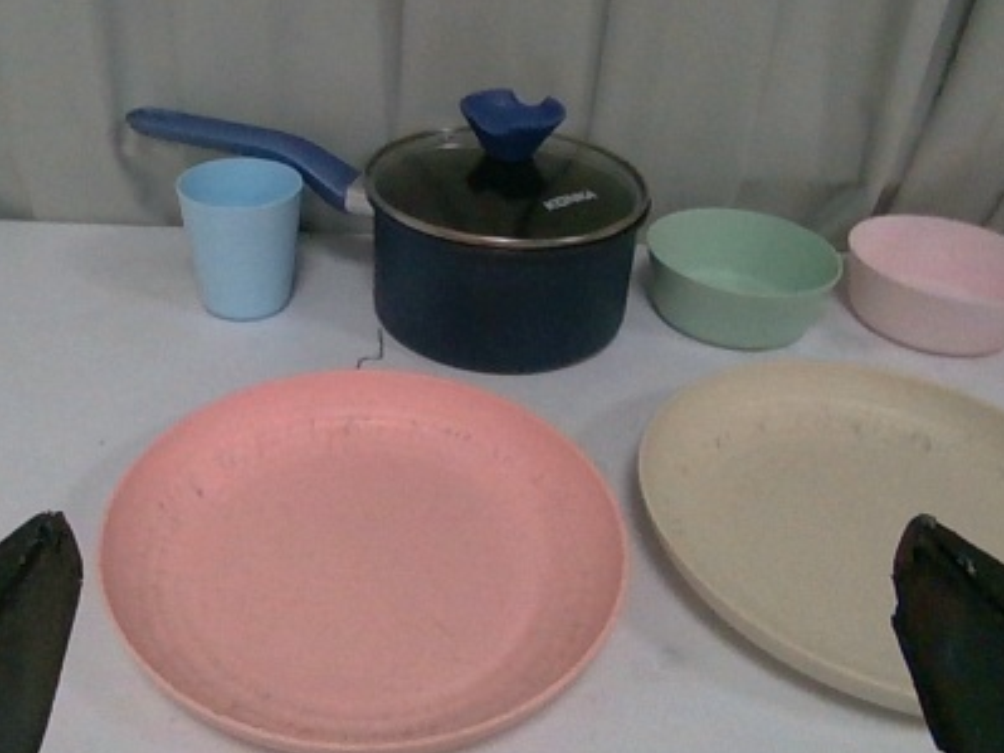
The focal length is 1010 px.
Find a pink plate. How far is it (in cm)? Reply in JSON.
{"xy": [363, 557], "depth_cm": 45.7}
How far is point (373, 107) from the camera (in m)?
0.666
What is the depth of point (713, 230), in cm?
69.0
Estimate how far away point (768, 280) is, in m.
0.673
